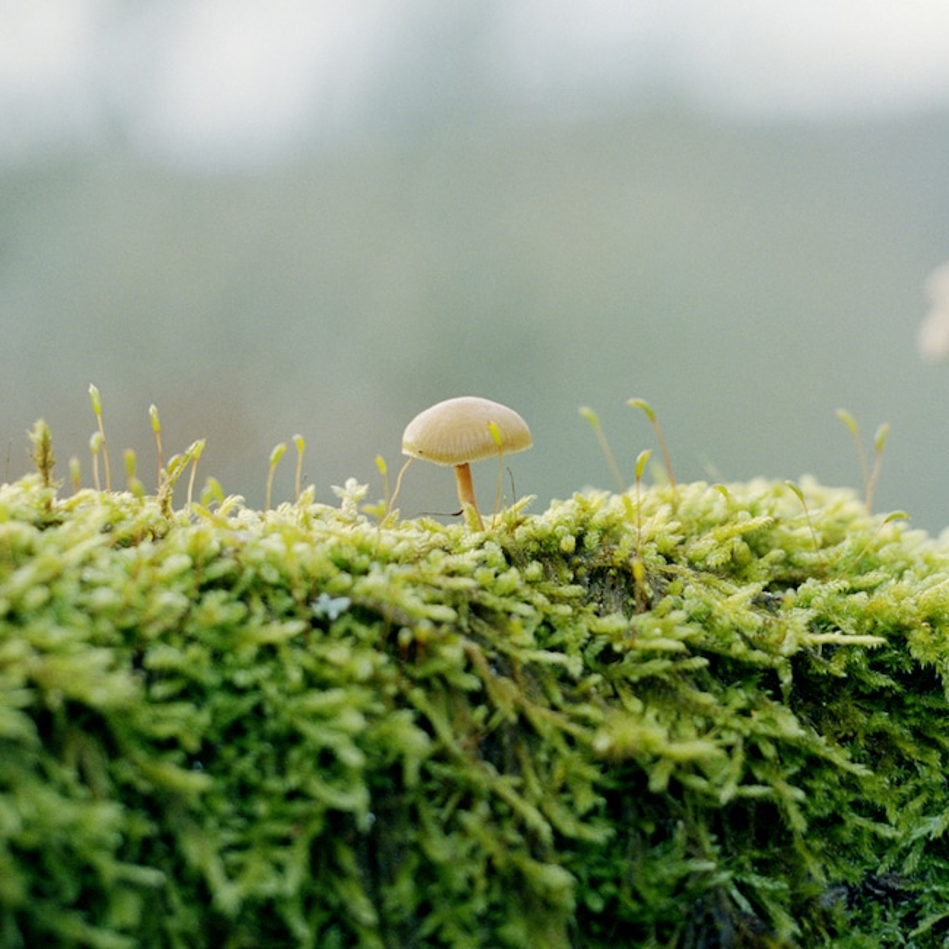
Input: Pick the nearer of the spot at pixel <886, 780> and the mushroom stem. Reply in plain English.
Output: The spot at pixel <886, 780> and the mushroom stem differ in depth, and the closer of them is the spot at pixel <886, 780>.
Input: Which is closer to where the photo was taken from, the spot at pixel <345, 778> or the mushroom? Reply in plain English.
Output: Looking at the spot at pixel <345, 778> and the mushroom, the camera sits closer to the spot at pixel <345, 778>.
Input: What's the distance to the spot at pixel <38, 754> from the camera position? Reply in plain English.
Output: By my estimate, the spot at pixel <38, 754> is 87 mm from the camera.
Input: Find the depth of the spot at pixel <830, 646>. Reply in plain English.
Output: The spot at pixel <830, 646> appears at a camera distance of 117 mm.
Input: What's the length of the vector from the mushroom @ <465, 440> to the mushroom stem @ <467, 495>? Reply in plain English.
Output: The segment joining the mushroom @ <465, 440> and the mushroom stem @ <467, 495> has a length of 12 mm.
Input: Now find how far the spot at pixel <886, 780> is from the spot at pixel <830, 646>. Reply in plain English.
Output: The 3D distance between the spot at pixel <830, 646> and the spot at pixel <886, 780> comes to 15 mm.
